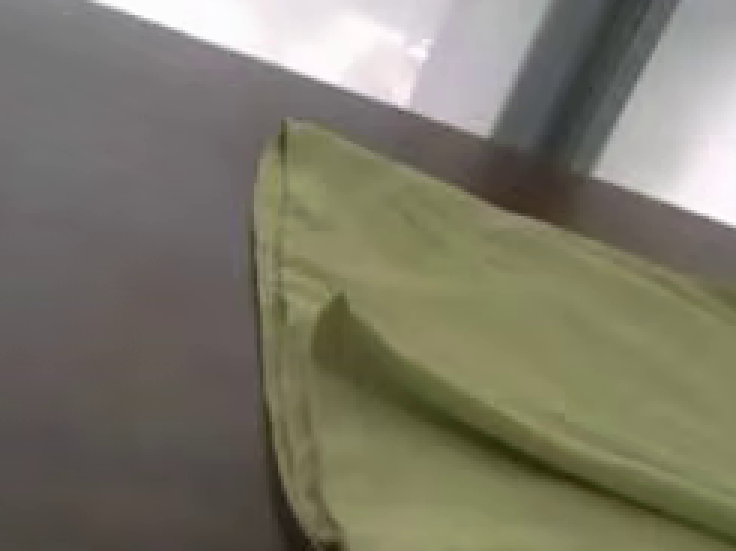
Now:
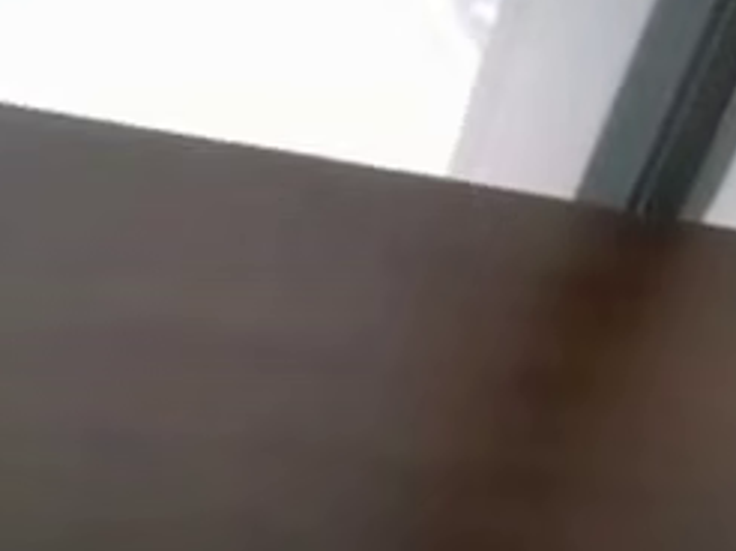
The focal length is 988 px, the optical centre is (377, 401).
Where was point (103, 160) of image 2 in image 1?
[123, 28]
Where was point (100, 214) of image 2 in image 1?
[119, 53]
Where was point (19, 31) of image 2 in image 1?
out of view
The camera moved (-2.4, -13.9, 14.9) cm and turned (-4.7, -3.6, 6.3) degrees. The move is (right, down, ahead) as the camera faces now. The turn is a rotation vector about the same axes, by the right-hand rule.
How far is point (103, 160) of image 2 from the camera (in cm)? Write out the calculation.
In image 1: (123, 28)
Lens distortion: small
With the camera's turn undone = (123, 28) rotated by (4.7, 3.6, -6.3) degrees = (136, -33)
Parallax in y = -33 - 160 = -193 px
Pixels from centre = -33 - 401 = -434 px
Depth = (focal length * move down - pixels from centre * move ahead) / parallax = (988 * (-13.9) - (-434) * 14.9) / (-193) = (-13733.2 - (-6466.6)) / (-193) = -7266.6 / (-193) = 37.7 cm
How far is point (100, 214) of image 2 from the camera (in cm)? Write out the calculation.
In image 1: (119, 53)
Lens distortion: small
With the camera's turn undone = (119, 53) rotated by (4.7, 3.6, -6.3) degrees = (136, -7)
Parallax in y = -7 - 214 = -221 px
Pixels from centre = -7 - 401 = -408 px
Depth = (focal length * move down - pixels from centre * move ahead) / parallax = (988 * (-13.9) - (-408) * 14.9) / (-221) = (-13733.2 - (-6079.2)) / (-221) = -7654 / (-221) = 34.6 cm
